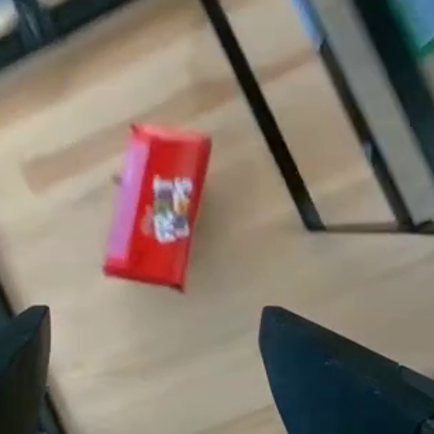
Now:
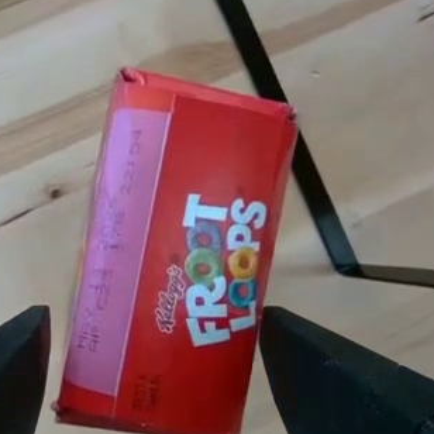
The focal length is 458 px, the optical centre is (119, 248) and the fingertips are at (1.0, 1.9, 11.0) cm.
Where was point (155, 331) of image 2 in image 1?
[142, 234]
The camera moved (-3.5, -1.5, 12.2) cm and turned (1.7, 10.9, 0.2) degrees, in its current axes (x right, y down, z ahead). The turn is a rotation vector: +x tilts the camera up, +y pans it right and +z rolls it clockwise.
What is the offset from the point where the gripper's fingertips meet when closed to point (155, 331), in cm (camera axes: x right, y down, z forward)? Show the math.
Same point in image 1: (142, 234)
Lens distortion: small
With the camera's turn undone = (142, 234) rotated by (-1.7, -10.9, -0.2) degrees = (54, 248)
Parallax in x = 54 − 155 = -101 px
Pixels from centre = 54 − 119 = -65 px
Depth = (focal length × move right − pixels from centre × move ahead) ÷ parallax = (458 × (-3.5) − (-65) × 12.2) ÷ (-101) = (-1603 − (-793)) ÷ (-101) = -810 ÷ (-101) = 8.0 cm
Right of the camera = (x − centre x) × depth ÷ focal length = (155 − 119) × 8.0 ÷ 458 = 0.6 cm
Down from the camera = (y − centre y) × depth ÷ focal length = (331 − 248) × 8.0 ÷ 458 = 1.4 cm
From the fingertips = (right, down, depth) − fingertips = (0.6, 1.4, 8.0) − (1.0, 1.9, 11.0) = (-0.4, -0.5, -3.0) cm
Would the fingertips close on that exact spot? maybe
